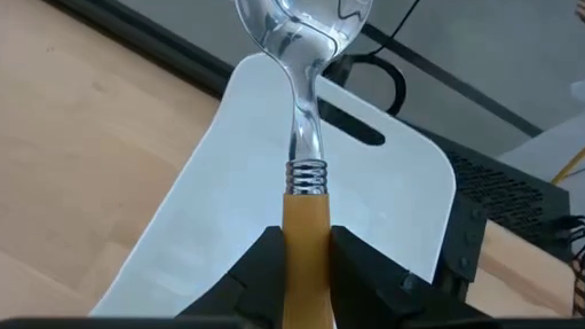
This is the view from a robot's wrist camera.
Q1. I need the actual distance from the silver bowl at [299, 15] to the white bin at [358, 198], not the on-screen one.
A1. approx. 15.0 cm

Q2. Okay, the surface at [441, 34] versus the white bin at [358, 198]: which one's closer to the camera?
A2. the white bin at [358, 198]

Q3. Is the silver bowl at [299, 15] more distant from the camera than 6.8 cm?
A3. yes

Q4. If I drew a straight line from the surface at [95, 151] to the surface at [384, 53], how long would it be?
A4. approx. 157.3 cm

